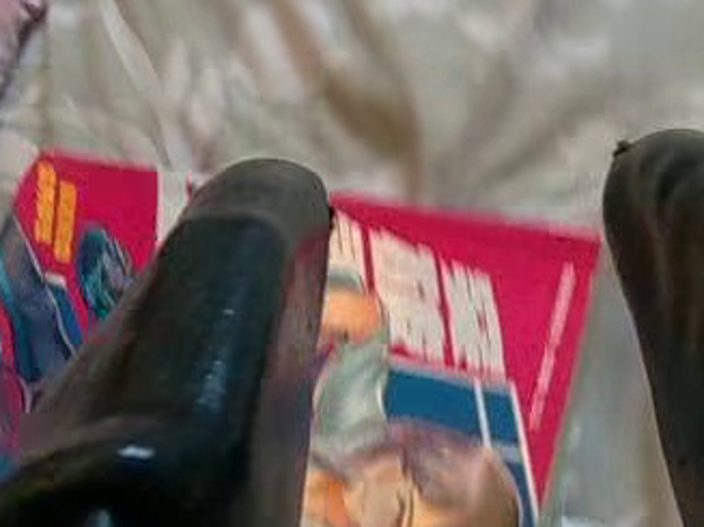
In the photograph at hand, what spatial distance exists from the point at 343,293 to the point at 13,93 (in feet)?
0.59

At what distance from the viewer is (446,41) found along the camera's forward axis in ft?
1.03

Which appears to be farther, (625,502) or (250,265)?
(625,502)

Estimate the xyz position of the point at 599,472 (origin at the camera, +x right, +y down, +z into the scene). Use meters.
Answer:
(0.070, 0.060, 0.237)

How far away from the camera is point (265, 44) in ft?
1.11

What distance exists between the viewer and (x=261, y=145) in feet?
1.05

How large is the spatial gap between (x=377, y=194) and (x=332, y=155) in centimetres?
2.6

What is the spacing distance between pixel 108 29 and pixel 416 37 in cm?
13.1

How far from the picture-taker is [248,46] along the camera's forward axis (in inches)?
13.46

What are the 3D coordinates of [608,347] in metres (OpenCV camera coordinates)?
(0.076, 0.025, 0.250)

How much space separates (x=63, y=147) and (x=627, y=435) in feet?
0.78

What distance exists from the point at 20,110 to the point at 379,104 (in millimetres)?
149

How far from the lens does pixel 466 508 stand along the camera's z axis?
0.760ft

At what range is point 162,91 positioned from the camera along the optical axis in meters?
0.34

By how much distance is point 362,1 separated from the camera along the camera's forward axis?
33.3 cm

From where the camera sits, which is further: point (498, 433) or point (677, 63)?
point (677, 63)

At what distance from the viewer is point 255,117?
1.073ft

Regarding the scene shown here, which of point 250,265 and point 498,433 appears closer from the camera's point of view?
point 250,265

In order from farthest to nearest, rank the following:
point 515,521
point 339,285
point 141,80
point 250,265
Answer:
1. point 141,80
2. point 339,285
3. point 515,521
4. point 250,265

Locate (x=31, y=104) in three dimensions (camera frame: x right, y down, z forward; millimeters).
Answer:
(-125, -62, 362)

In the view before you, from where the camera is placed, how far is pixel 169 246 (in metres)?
0.08

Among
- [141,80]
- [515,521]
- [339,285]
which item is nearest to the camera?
[515,521]
